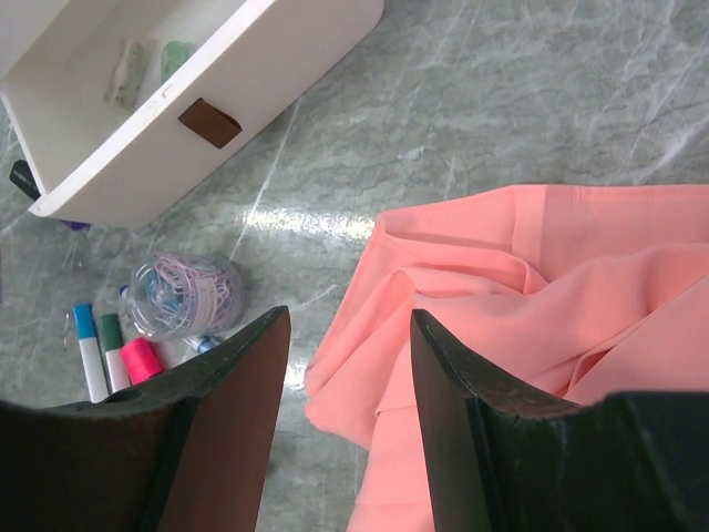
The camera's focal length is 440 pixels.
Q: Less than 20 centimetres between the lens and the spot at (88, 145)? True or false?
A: False.
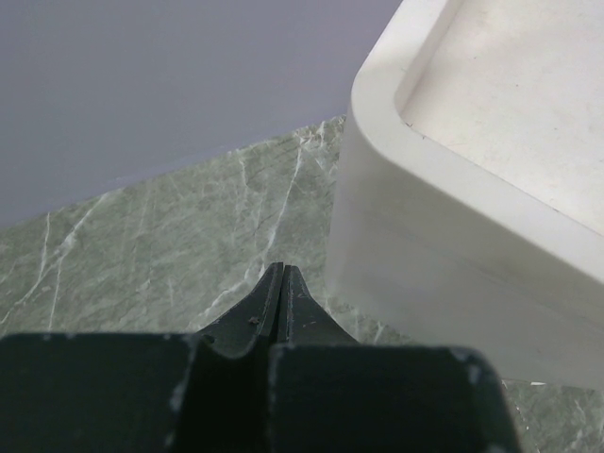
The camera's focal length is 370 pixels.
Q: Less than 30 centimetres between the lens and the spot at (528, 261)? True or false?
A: True.
